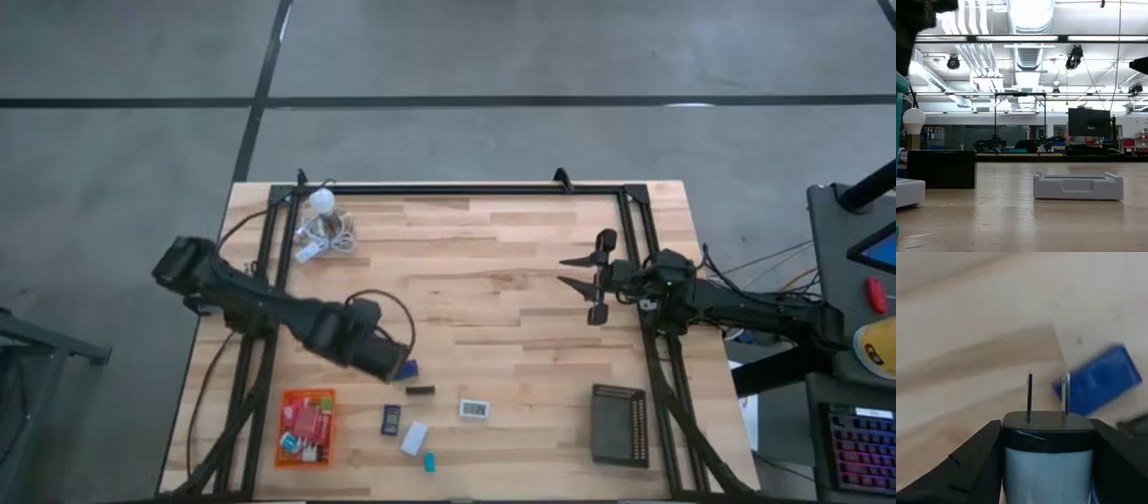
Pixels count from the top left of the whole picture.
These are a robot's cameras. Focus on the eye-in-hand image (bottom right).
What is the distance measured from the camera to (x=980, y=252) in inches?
8.24

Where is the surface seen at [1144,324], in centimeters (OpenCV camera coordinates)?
(9.4, -4.1, 22.4)

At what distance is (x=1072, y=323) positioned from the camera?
22.0 cm

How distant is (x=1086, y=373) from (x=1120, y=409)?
1.88 inches

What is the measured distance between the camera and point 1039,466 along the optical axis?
3.33 inches

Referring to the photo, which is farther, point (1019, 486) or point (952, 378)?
point (952, 378)

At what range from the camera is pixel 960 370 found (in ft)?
0.724

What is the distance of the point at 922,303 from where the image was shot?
0.212 meters

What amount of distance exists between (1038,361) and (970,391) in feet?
0.185

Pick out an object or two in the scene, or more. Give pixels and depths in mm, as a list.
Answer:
- blue block (1099, 378): 211 mm
- white plug adapter (1045, 472): 85 mm

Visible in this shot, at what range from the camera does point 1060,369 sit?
22.5 centimetres

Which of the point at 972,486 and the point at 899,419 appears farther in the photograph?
the point at 899,419

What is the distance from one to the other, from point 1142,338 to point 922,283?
169 millimetres

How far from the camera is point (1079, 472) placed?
0.284 ft

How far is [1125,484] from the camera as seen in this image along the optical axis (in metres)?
0.074

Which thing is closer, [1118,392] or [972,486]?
[972,486]

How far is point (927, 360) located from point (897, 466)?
0.288 ft

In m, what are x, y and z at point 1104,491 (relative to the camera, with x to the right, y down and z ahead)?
(0.025, 0.034, 0.088)
